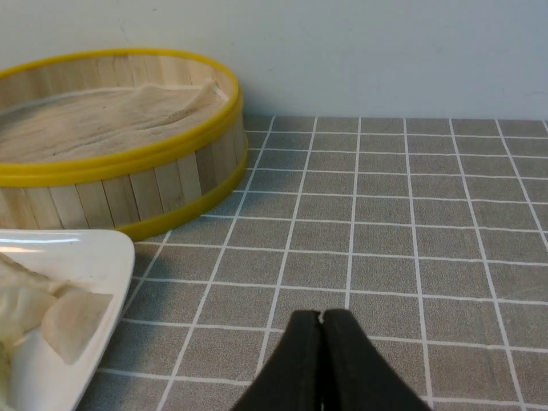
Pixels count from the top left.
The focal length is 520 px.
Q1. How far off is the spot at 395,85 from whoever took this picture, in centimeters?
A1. 53.8

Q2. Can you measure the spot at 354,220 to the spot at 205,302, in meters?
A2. 0.137

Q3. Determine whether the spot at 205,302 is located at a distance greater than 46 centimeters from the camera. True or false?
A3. false

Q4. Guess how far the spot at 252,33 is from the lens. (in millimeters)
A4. 527

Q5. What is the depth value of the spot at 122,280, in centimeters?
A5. 32.6

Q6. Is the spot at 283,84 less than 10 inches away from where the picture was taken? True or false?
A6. false

